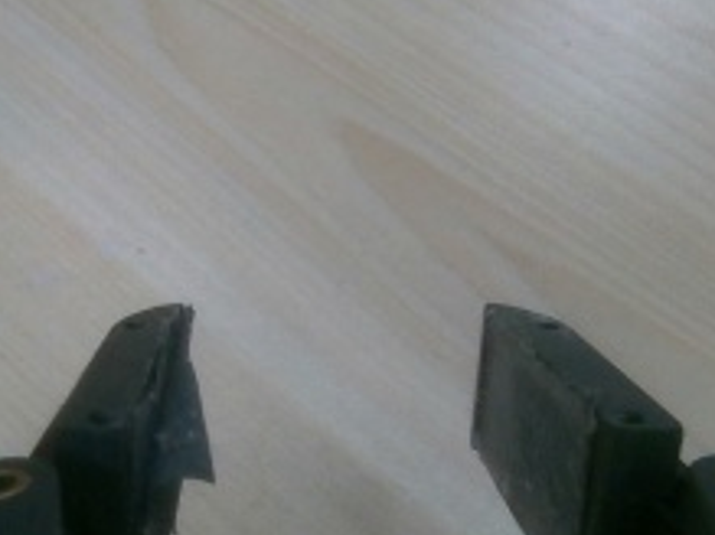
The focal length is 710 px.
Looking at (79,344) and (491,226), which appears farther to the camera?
(491,226)

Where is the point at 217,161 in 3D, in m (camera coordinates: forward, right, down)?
(0.174, -0.035, -0.026)

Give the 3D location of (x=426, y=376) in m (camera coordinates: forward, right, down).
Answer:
(0.158, 0.015, 0.024)

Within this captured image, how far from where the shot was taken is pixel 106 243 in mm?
162

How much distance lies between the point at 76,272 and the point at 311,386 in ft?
0.198

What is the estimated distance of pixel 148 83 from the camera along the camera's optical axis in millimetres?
181

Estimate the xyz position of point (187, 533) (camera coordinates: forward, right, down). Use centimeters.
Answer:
(13.7, -3.4, 5.4)

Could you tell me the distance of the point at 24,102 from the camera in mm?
175

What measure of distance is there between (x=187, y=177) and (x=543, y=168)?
0.287ft

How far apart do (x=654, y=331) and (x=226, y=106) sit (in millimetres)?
115

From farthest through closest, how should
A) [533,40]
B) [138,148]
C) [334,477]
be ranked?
[533,40] > [138,148] > [334,477]

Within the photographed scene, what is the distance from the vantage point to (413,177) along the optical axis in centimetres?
17.8

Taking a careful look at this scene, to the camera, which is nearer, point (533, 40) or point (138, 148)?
point (138, 148)

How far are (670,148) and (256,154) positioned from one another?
10.3 cm

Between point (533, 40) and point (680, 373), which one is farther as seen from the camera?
point (533, 40)

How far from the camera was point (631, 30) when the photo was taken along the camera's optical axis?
20.2 centimetres

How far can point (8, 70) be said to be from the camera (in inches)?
7.01

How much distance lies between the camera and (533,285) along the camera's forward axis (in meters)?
0.170

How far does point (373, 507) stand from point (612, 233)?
87mm

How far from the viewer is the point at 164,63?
184 millimetres

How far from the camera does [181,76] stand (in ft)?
0.600

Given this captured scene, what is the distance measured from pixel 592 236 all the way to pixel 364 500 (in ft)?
0.274

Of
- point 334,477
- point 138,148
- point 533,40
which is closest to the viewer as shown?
point 334,477
